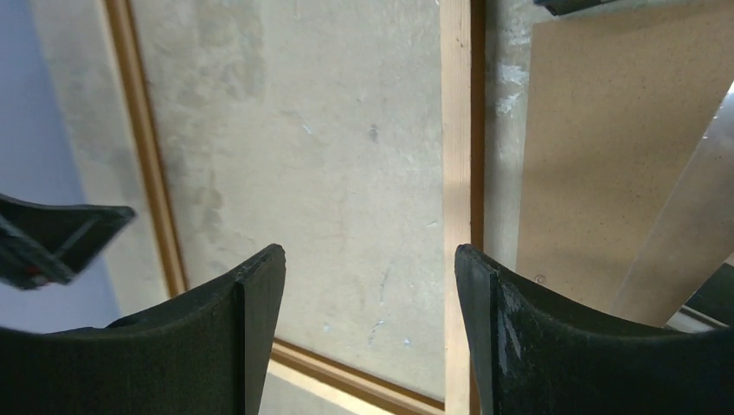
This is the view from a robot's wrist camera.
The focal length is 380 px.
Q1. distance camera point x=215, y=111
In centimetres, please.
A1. 30.0 centimetres.

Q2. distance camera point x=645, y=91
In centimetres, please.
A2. 14.6 centimetres.

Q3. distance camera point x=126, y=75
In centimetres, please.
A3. 35.0 centimetres.

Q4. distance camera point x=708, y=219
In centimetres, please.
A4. 13.3 centimetres.

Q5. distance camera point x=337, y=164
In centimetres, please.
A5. 24.5 centimetres.

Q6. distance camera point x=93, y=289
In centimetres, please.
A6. 54.4 centimetres.

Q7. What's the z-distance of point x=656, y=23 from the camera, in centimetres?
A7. 14.0 centimetres.

